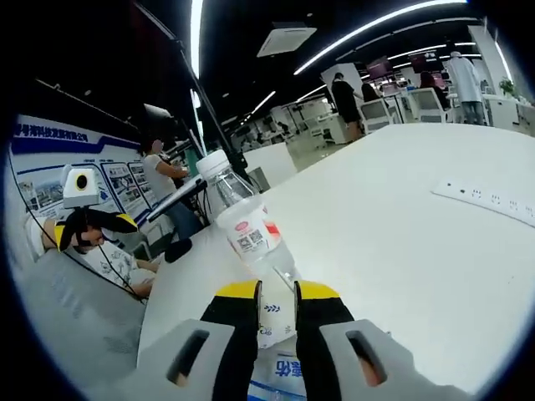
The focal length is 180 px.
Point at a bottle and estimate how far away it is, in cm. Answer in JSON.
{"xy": [236, 205], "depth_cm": 16.2}
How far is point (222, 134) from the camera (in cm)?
57.5
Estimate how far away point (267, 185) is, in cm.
199.7
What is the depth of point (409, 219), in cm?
19.9
